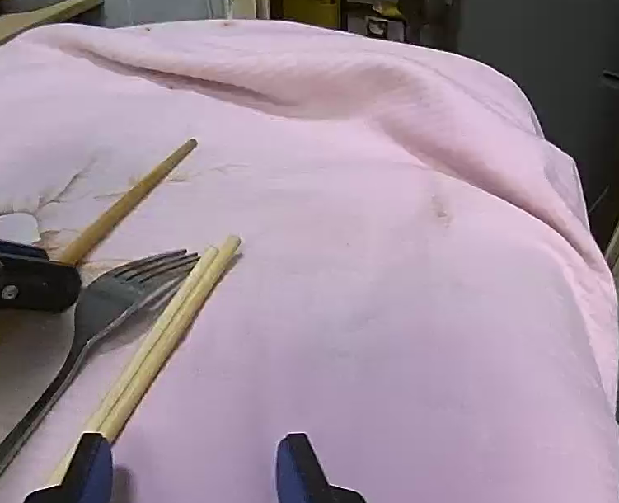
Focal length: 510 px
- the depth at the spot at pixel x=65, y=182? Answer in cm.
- 22.8 centimetres
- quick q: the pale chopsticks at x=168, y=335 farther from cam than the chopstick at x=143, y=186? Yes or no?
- No
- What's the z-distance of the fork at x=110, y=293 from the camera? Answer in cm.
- 17.2 centimetres
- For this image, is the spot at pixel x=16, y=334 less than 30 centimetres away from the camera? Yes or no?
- Yes
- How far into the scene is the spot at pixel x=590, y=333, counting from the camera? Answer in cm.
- 18.9 centimetres
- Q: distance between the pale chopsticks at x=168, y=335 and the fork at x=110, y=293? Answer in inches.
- 1.3 inches
